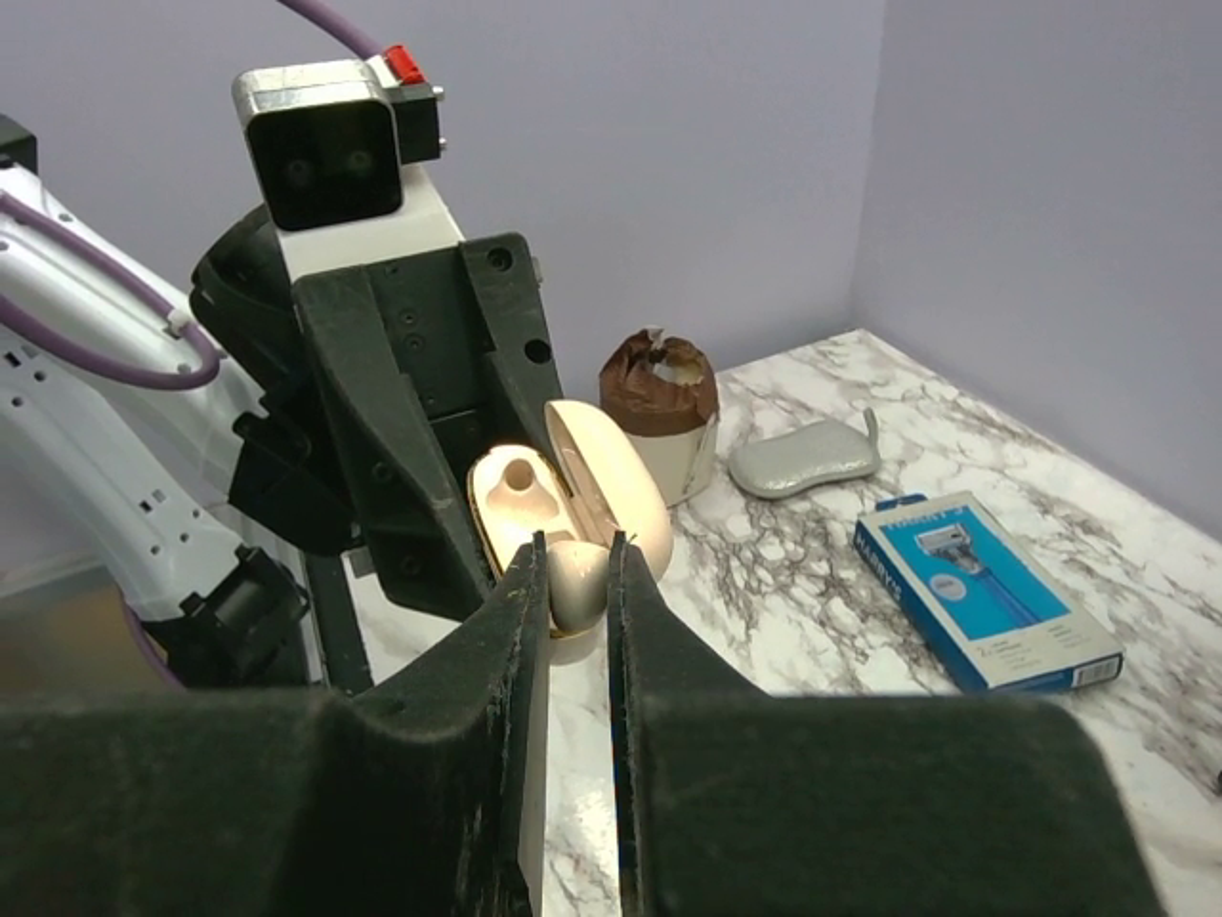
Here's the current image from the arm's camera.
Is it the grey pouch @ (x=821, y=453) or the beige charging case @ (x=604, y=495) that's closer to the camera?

the beige charging case

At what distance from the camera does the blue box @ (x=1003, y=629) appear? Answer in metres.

roughly 0.560m

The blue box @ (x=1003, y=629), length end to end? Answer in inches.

roughly 8.0in

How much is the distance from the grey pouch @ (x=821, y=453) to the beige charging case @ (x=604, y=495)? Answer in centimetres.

roughly 62.8cm

